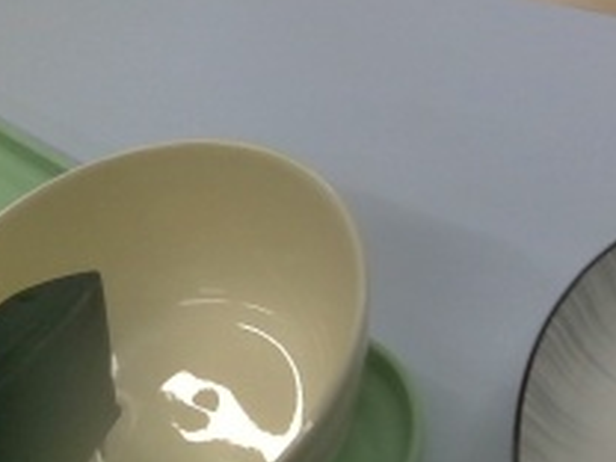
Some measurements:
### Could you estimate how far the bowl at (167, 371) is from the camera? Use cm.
~21.4 cm.

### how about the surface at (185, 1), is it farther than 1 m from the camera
No.

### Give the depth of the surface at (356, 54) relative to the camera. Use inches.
~12.6 in.

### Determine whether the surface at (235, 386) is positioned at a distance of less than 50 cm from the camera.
Yes.

